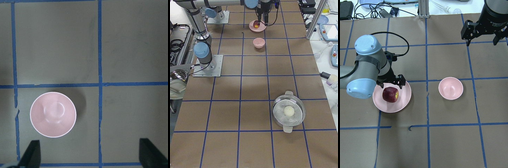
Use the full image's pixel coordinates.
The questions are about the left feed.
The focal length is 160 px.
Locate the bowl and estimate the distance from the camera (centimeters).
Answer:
(53, 114), 46.2 centimeters

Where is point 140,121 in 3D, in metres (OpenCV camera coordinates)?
(0.162, 0.107, 0.474)

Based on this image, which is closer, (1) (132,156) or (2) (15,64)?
(2) (15,64)

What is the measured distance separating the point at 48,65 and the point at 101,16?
200mm

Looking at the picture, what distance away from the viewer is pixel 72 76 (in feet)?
1.509

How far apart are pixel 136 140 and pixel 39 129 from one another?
0.907 ft

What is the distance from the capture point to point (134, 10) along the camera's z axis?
0.453 meters

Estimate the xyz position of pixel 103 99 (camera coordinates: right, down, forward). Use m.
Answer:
(0.054, 0.045, 0.467)

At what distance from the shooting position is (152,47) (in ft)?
1.515

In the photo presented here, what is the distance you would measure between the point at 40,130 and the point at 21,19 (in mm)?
309

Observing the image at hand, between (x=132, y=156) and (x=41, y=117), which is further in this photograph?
(x=132, y=156)

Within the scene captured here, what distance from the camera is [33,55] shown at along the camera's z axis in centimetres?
45.2

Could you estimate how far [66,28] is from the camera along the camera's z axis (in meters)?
0.450

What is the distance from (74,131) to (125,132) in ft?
0.488

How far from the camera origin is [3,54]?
448 mm

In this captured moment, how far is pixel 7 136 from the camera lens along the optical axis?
0.464 meters

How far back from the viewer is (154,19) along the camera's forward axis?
17.98 inches
